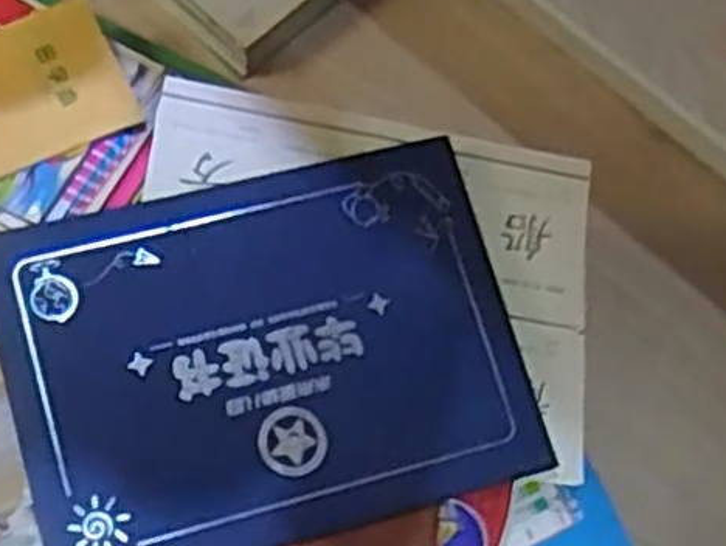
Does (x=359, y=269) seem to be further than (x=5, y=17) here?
No

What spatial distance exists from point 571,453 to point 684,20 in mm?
285

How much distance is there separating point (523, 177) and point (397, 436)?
20.8 centimetres

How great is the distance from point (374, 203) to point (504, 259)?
0.103 meters

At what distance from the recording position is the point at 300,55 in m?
0.912

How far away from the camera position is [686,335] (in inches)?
33.39

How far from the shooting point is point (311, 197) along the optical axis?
0.680 meters

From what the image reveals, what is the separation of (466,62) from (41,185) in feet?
1.304

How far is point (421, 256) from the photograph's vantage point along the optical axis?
2.254ft

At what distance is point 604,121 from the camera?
927 mm

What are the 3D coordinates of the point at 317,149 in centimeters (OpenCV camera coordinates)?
(-3.3, -8.5, 72.3)

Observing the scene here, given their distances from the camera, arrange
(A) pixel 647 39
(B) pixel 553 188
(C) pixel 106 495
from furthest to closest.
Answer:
(B) pixel 553 188 → (C) pixel 106 495 → (A) pixel 647 39

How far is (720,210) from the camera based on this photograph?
0.891 meters

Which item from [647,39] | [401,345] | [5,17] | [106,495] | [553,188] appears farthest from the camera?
[5,17]

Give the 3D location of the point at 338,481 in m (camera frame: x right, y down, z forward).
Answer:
(-0.015, 0.128, 0.633)

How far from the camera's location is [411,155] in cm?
71.2

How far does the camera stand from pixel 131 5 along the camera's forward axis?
0.940 meters

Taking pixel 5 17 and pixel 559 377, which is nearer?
pixel 559 377

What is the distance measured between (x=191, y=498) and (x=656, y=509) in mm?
381

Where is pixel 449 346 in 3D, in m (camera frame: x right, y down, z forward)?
(0.054, 0.048, 0.675)

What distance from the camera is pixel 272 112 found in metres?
0.717

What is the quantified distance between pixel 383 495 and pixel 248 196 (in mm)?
212

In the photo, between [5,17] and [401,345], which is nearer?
[401,345]
